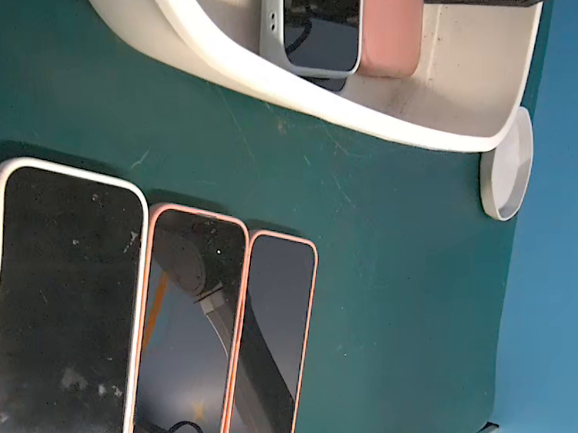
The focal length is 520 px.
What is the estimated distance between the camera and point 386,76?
1.393 ft

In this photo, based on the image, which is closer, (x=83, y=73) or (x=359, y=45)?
(x=83, y=73)

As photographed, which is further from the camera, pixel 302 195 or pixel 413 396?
pixel 413 396

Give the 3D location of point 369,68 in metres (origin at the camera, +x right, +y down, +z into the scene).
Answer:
(0.050, -0.090, 0.398)

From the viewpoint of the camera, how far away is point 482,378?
68.0 cm

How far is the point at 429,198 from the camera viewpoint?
1.674ft

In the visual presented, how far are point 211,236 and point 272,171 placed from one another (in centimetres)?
6.7

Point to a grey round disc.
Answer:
(505, 161)

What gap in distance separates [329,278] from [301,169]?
0.08m

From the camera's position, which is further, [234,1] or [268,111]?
[268,111]

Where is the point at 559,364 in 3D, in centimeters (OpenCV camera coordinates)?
(33.1, 17.9, 69.7)

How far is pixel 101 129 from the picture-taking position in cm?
24.1

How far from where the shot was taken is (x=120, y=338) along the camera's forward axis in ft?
0.80

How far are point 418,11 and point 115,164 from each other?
0.28 m

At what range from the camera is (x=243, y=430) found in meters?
0.32

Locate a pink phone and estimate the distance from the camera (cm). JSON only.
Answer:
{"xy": [392, 26], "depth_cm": 40.9}

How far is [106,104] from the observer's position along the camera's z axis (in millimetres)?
243

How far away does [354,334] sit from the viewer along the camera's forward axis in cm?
43.0

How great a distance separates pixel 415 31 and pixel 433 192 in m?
0.14
